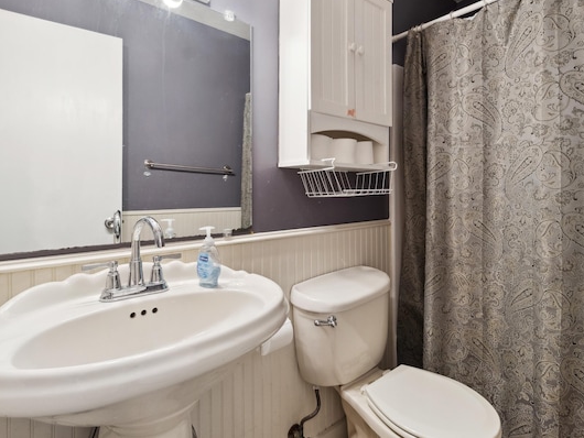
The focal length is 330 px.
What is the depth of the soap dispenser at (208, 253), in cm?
93.4
